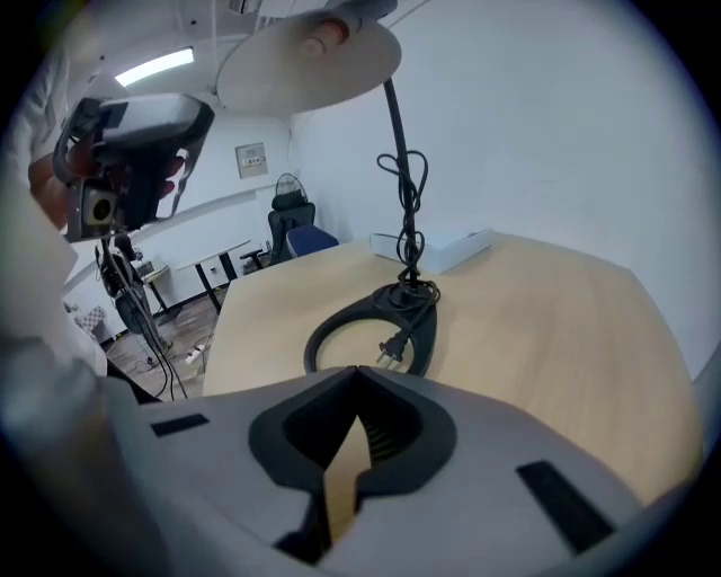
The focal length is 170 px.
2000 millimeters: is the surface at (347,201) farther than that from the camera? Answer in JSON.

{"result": false}

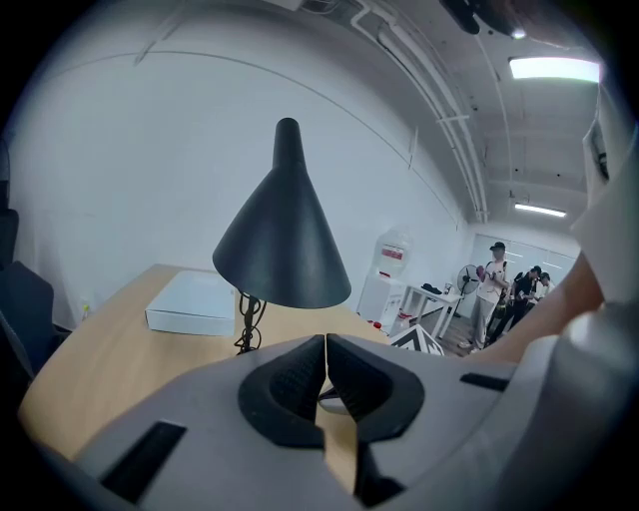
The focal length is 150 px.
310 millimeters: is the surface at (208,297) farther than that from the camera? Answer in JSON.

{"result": true}

